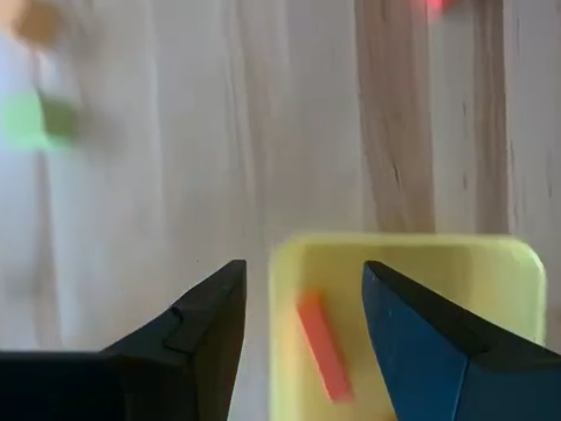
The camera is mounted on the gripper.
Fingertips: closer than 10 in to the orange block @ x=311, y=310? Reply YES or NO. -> YES
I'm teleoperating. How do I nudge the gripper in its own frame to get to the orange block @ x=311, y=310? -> right by 0.4 in, down by 3.1 in, forward by 3.9 in
